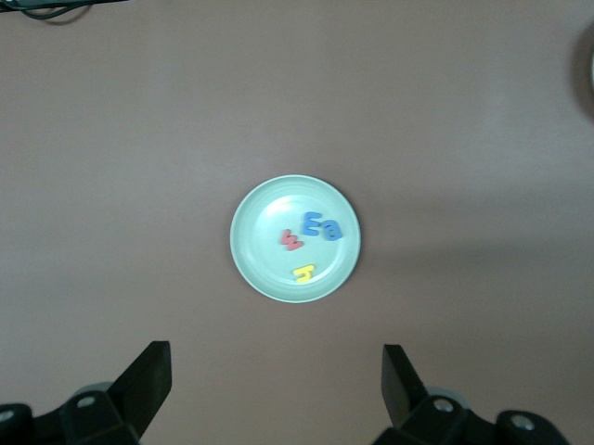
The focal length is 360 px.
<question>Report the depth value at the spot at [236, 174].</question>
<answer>0.578 metres.</answer>
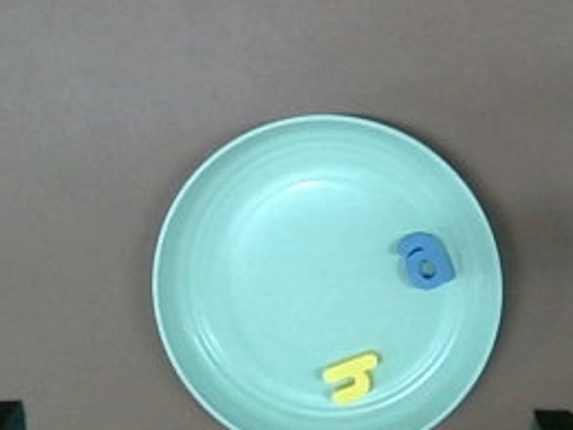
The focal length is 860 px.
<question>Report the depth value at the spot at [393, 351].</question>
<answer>0.515 metres.</answer>
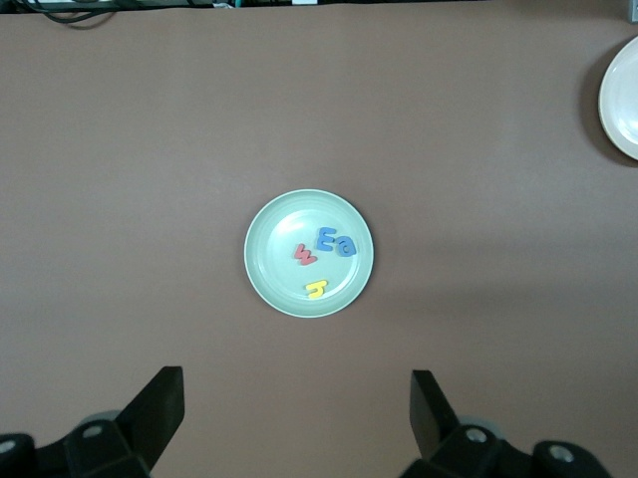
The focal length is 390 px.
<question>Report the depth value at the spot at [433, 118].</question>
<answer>0.601 metres.</answer>
